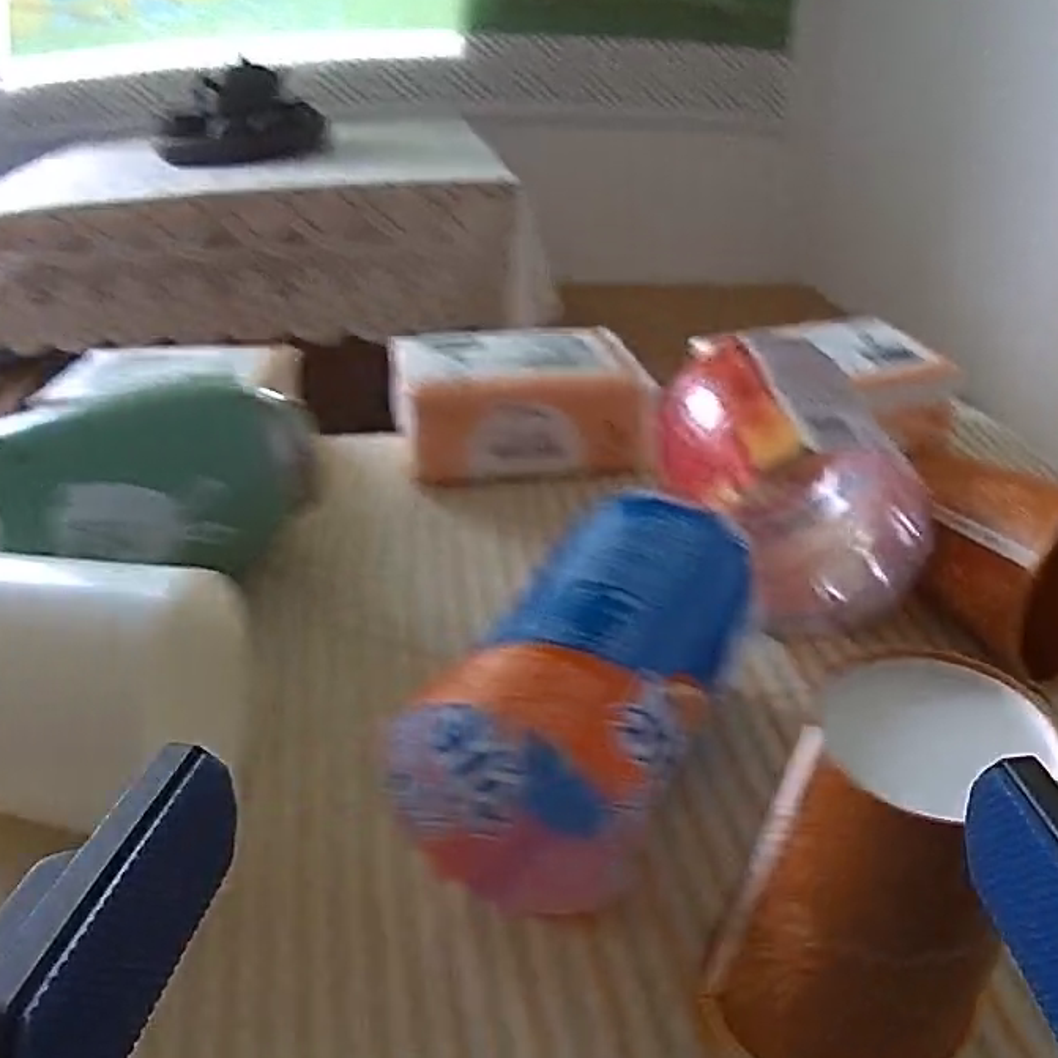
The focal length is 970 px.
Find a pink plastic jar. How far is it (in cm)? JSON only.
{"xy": [793, 489], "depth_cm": 31.7}
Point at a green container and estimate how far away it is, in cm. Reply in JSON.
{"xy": [141, 476], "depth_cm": 29.8}
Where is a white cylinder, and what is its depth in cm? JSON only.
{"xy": [55, 681], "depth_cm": 19.8}
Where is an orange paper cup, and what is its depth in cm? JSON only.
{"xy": [858, 916], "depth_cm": 16.4}
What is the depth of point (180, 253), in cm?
99.8
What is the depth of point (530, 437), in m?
0.435
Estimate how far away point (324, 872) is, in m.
0.234
